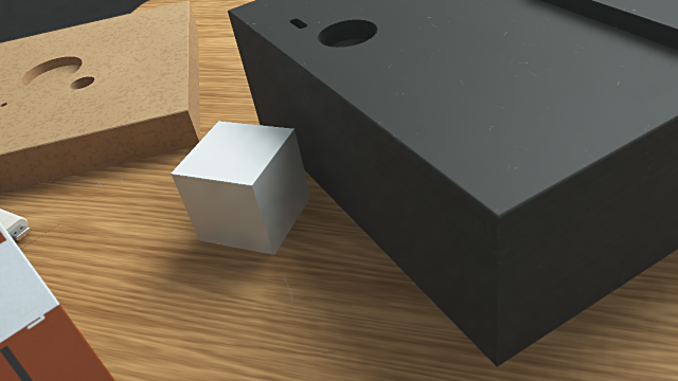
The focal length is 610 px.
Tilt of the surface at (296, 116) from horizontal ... 90°
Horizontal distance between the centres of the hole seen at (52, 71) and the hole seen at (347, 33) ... 216 mm
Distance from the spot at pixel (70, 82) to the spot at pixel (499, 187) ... 290 mm
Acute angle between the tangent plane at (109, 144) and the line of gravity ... 0°
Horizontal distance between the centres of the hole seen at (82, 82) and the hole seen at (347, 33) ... 182 mm
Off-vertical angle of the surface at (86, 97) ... 90°
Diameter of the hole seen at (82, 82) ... 15 mm
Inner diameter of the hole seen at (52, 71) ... 37 mm
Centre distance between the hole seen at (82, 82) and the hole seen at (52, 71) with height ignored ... 35 mm
